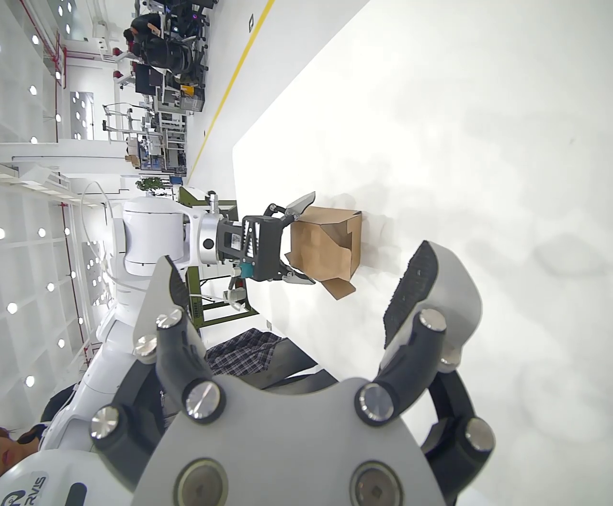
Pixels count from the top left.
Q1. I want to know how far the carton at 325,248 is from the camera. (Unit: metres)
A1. Around 0.31 metres

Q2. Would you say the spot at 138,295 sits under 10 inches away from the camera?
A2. No

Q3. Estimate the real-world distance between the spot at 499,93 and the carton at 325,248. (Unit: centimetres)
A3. Around 23 centimetres

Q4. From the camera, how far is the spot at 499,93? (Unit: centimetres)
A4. Around 18 centimetres

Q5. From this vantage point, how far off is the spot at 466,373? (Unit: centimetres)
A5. Around 23 centimetres

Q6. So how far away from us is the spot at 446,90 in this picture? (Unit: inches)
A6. Around 8 inches

